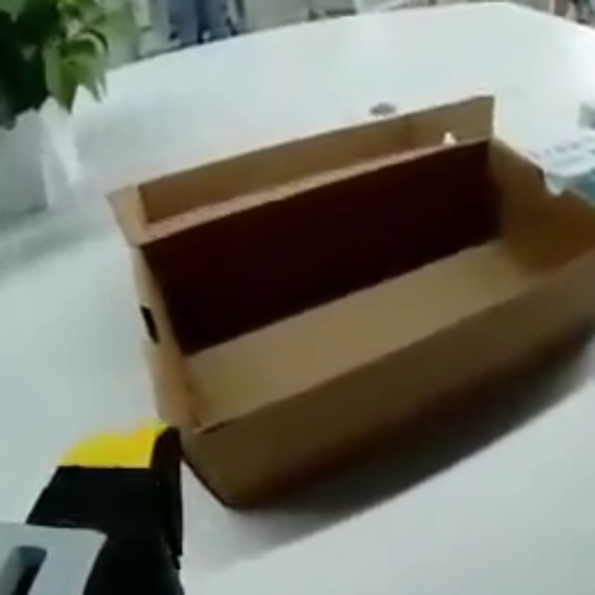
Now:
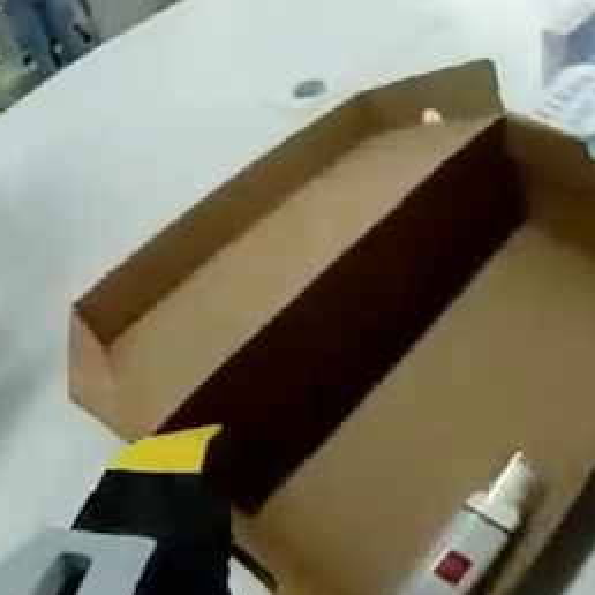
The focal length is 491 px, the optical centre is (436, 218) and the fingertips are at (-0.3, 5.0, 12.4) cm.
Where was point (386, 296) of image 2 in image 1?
[351, 238]
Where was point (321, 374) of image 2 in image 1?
[280, 275]
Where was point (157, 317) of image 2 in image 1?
[191, 214]
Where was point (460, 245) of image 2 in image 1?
[431, 232]
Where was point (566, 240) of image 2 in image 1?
[521, 258]
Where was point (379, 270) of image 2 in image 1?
[349, 214]
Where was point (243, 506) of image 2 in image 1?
[183, 346]
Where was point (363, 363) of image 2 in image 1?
[318, 285]
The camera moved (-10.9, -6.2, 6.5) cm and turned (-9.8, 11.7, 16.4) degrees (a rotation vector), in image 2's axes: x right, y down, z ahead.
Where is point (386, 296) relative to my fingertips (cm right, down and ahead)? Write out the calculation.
In image 1: (351, 238)
Lens distortion: small
Corrected for the turn = (351, 238) rotated by (9.8, -11.7, -16.4) degrees = (241, 193)
Parallax in x = 241 − 386 = -145 px
Pixels from centre = 241 − 436 = -195 px
Depth = (focal length × move right − pixels from centre × move ahead) / parallax = (491 × (-10.9) − (-195) × 6.5) / (-145) = (-5351.9 − (-1267.5)) / (-145) = -4084.4 / (-145) = 28.2 cm
Right of the camera = (x − centre x) × depth / focal length = (386 − 436) × 28.2 / 491 = -2.9 cm
Down from the camera = (y − centre y) × depth / focal length = (296 − 218) × 28.2 / 491 = 4.5 cm
From the fingertips = (right, down, depth) − fingertips = (-2.9, 4.5, 28.2) − (-0.3, 5.0, 12.4) = (-2.6, -0.5, 15.8) cm
Between the fingers? no
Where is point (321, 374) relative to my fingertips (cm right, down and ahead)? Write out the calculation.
In image 1: (280, 275)
Lens distortion: small
Corrected for the turn = (280, 275) rotated by (9.8, -11.7, -16.4) degrees = (177, 253)
Parallax in x = 177 − 321 = -144 px
Pixels from centre = 177 − 436 = -259 px
Depth = (focal length × move right − pixels from centre × move ahead) / parallax = (491 × (-10.9) − (-259) × 6.5) / (-144) = (-5351.9 − (-1683.5)) / (-144) = -3668.4 / (-144) = 25.5 cm
Right of the camera ≈ -6.3 cm
Down from the camera ≈ 8.6 cm
From the fingertips = (right, down, depth) − fingertips = (-6.3, 8.6, 25.5) − (-0.3, 5.0, 12.4) = (-6.0, 3.6, 13.1) cm
Between the fingers? no
